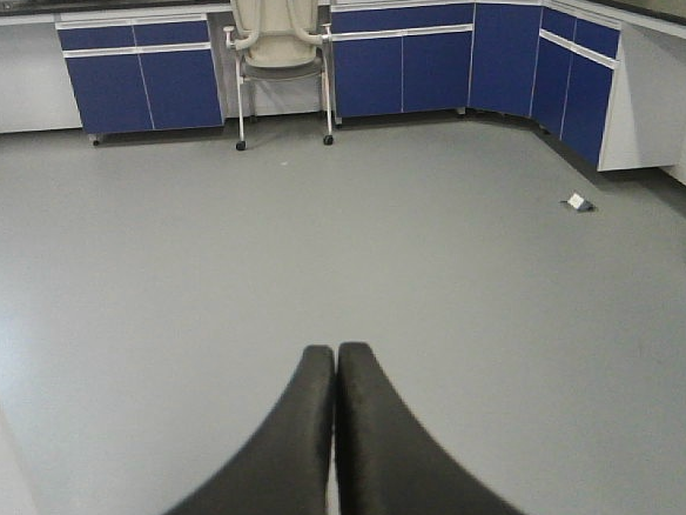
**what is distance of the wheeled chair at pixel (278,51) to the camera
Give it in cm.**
296.5 cm

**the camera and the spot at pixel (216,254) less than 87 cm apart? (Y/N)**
N

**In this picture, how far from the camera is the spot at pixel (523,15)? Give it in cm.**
293.3 cm

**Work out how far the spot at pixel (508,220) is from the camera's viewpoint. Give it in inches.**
88.8 in

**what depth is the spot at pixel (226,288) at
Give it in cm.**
193.9 cm

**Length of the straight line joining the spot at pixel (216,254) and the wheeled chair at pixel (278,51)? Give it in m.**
1.347 m

